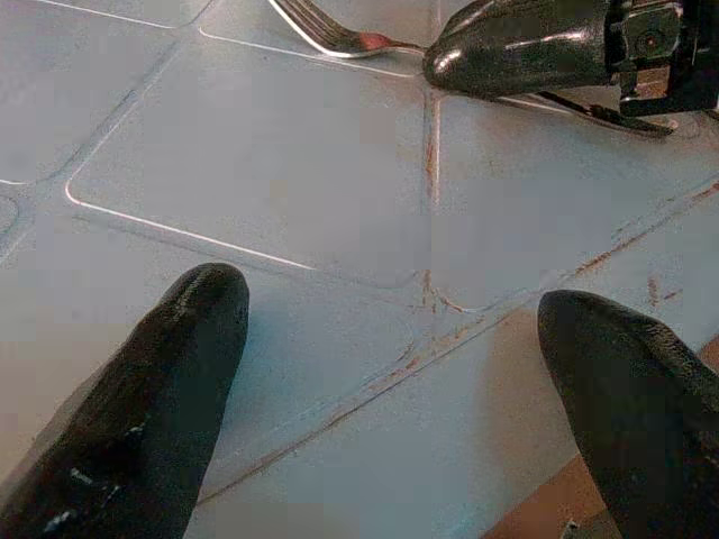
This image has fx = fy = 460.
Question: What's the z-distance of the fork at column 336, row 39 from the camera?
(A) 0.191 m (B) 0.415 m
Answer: (A) 0.191 m

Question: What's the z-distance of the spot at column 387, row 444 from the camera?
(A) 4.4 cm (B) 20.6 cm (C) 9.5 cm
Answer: (C) 9.5 cm

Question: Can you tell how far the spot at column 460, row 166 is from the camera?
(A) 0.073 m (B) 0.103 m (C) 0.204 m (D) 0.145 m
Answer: (D) 0.145 m

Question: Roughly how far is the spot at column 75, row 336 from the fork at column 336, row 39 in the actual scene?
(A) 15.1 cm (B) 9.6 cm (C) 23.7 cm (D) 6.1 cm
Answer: (A) 15.1 cm

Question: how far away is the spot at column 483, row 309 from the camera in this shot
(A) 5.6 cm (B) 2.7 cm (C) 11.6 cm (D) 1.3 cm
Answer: (C) 11.6 cm

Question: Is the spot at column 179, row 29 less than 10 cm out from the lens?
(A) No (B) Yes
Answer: (A) No

